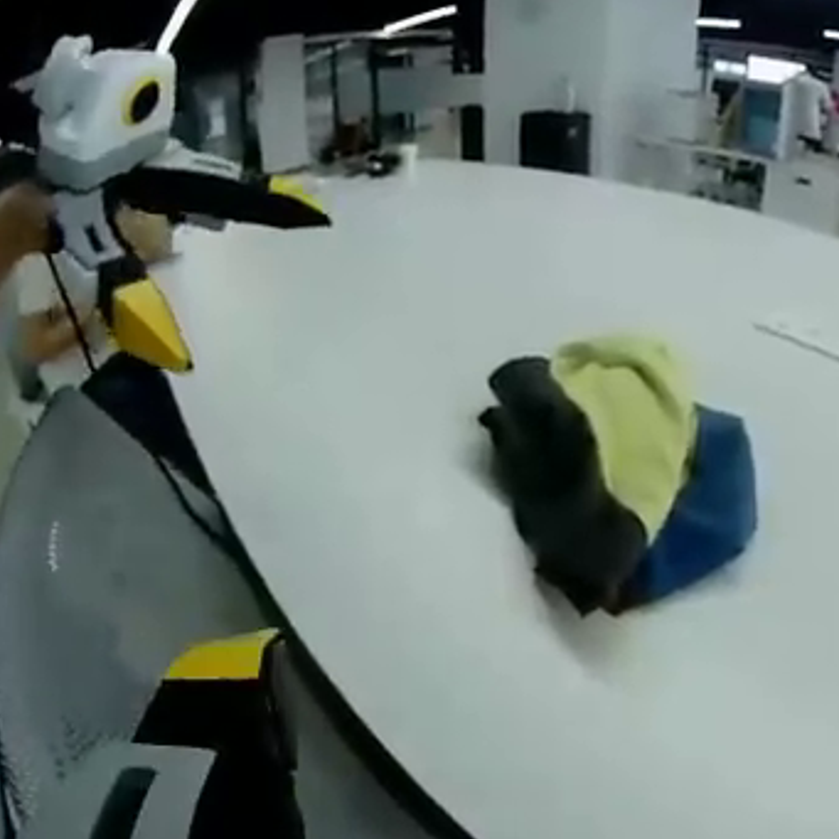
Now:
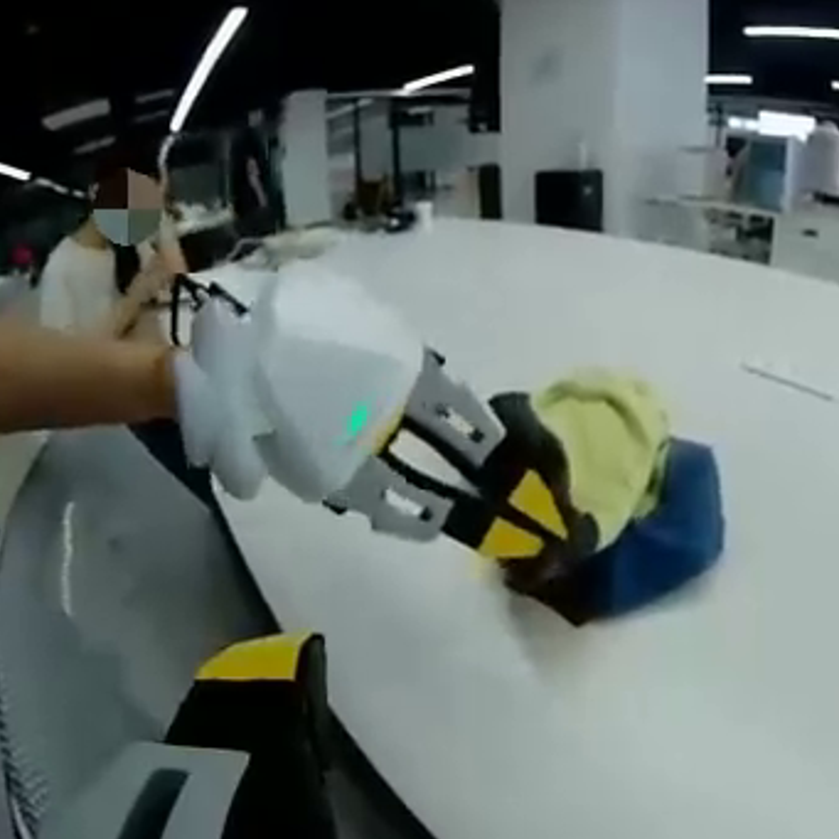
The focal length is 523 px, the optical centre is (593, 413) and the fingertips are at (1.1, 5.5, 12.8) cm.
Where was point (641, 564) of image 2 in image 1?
[675, 547]
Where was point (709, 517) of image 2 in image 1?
[744, 497]
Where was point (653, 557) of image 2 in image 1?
[687, 539]
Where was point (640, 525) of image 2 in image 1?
[675, 506]
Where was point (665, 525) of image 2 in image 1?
[699, 505]
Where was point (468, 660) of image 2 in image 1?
[496, 651]
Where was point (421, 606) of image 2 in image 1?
[444, 594]
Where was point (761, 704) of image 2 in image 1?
[798, 696]
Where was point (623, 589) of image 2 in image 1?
[659, 574]
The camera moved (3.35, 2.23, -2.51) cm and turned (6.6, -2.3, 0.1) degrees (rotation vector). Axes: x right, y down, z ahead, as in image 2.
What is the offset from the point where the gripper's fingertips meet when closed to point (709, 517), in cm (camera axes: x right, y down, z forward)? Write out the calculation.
Same point in image 1: (744, 497)
Lens distortion: small
With the camera's turn undone = (744, 497) rotated by (-6.6, 2.3, -0.1) degrees = (772, 561)
Disparity in x = 772 - 709 = 63 px
Pixels from centre = 772 - 593 = 179 px
Depth = (focal length × move right - pixels from centre × move ahead) / disparity = (523 × 3.35 - 179 × (-2.51)) / 63 = (1752.05 - (-449.29)) / 63 = 2201.34 / 63 = 34.9 cm
Right of the camera ≈ 8.0 cm
Down from the camera ≈ 7.2 cm
From the fingertips = (right, down, depth) - fingertips = (8.0, 7.2, 34.9) - (1.1, 5.5, 12.8) = (6.9, 1.7, 22.1) cm
Would closing now pinch that exact spot? no
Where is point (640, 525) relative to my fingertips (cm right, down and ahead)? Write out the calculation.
Same point in image 1: (675, 506)
Lens distortion: small
With the camera's turn undone = (675, 506) rotated by (-6.6, 2.3, -0.1) degrees = (700, 571)
Disparity in x = 700 - 640 = 60 px
Pixels from centre = 700 - 593 = 107 px
Depth = (focal length × move right - pixels from centre × move ahead) / disparity = (523 × 3.35 - 107 × (-2.51)) / 60 = (1752.05 - (-268.57)) / 60 = 2020.62 / 60 = 33.7 cm
Right of the camera ≈ 3.1 cm
Down from the camera ≈ 7.4 cm
From the fingertips = (right, down, depth) - fingertips = (3.1, 7.4, 33.7) - (1.1, 5.5, 12.8) = (2.0, 1.9, 20.9) cm
Would closing now pinch that exact spot? no
